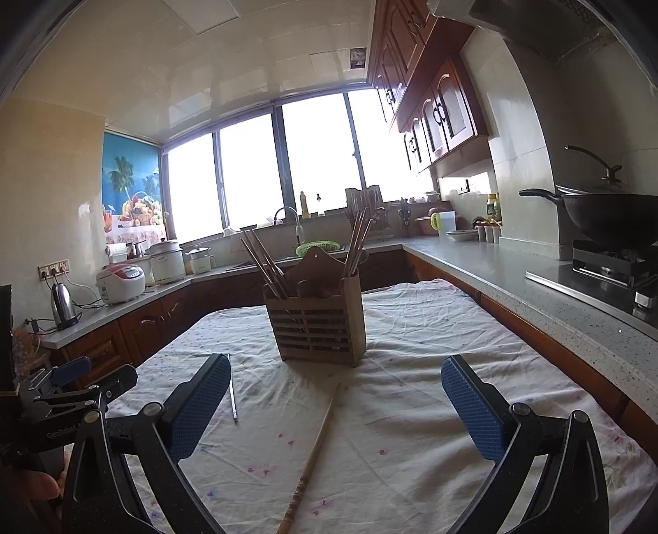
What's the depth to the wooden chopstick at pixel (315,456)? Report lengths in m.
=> Approximately 0.211 m
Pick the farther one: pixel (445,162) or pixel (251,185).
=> Pixel (251,185)
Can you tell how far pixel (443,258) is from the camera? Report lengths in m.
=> Approximately 0.830 m
